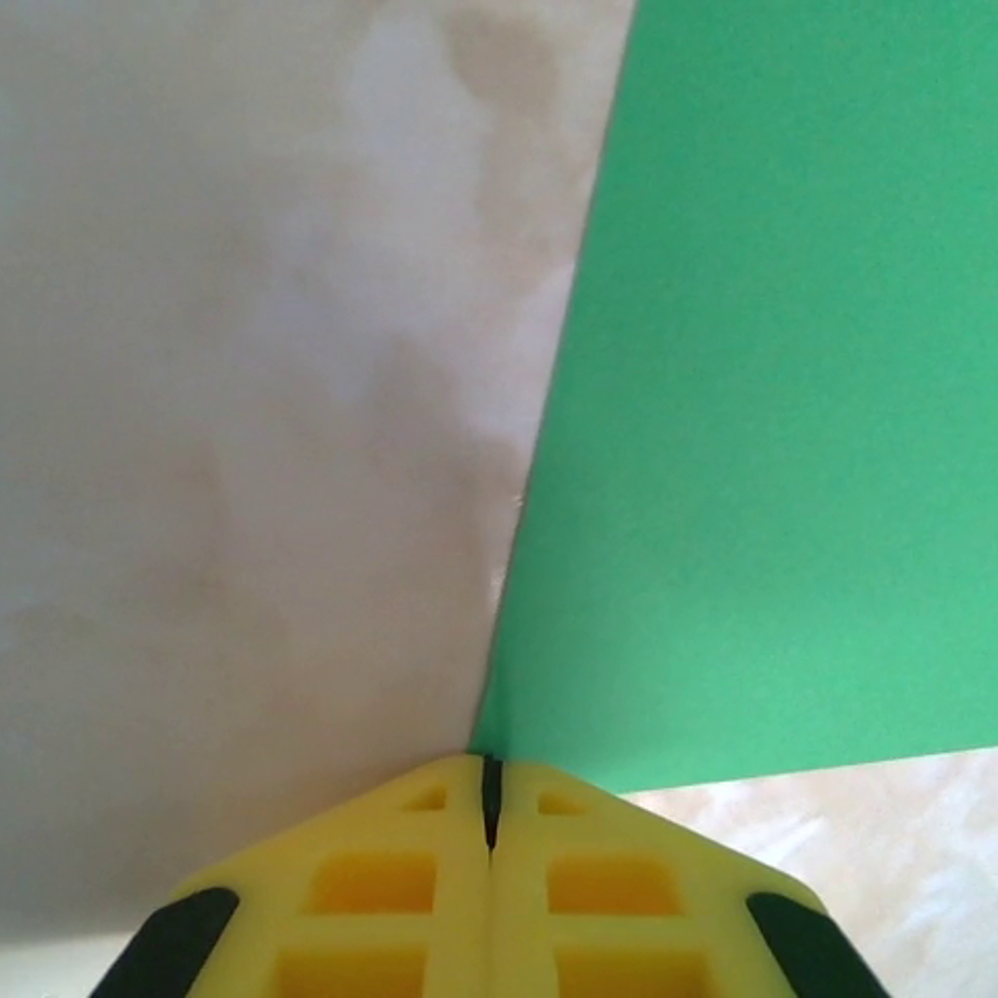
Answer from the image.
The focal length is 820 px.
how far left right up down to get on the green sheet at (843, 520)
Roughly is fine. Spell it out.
forty-two millimetres to the right, twenty-seven millimetres up
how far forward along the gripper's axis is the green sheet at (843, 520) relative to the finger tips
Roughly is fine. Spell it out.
nineteen millimetres
